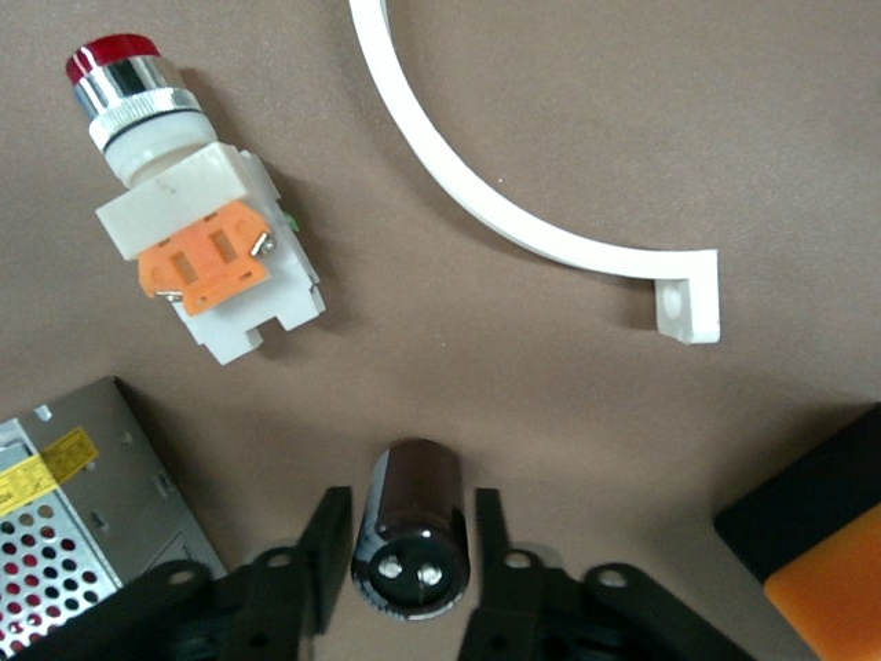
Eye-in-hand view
Q: What is the length of the capacitor located at <410, 570> at its widest or tallest, whichever is longer in meters? Digits only.
A: 0.053
Q: To pick up the capacitor located at <410, 570>, how wide is it across in meters? Digits only.
A: 0.027
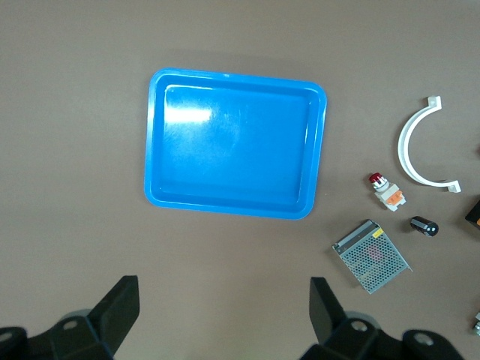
Q: To pick up the blue tray located at <234, 140>, how wide is it across in meters? Digits only.
A: 0.334
